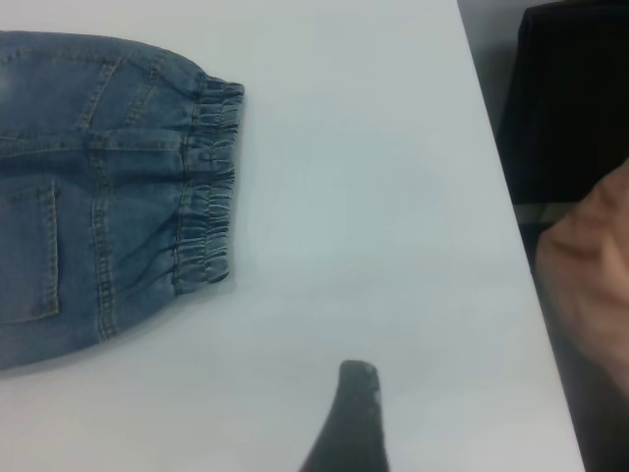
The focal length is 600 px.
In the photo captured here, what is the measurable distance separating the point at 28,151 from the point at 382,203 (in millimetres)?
315

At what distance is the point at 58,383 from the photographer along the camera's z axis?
433mm

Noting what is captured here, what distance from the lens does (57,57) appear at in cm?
62.2

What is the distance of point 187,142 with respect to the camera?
1.778 ft

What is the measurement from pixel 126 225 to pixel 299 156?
0.16 meters

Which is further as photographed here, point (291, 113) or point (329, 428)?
point (291, 113)

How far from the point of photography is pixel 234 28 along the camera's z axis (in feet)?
2.12

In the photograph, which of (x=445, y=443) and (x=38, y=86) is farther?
(x=38, y=86)

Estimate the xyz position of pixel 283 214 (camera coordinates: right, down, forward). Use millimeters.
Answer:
(-22, -23, 509)

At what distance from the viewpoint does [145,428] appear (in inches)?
16.37

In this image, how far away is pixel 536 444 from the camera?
404 mm

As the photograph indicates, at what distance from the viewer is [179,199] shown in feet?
1.66

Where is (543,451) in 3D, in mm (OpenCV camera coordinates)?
(156, 140, 402)

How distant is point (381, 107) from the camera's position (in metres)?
0.58

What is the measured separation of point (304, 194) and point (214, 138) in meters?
0.10

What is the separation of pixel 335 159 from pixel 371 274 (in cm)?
12.3

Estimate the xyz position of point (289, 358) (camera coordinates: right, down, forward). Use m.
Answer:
(-0.014, 0.086, 0.440)

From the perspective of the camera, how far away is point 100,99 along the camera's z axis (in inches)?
22.47

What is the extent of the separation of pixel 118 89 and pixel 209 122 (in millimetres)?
99

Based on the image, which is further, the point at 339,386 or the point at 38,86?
the point at 38,86

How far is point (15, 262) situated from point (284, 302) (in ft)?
0.71
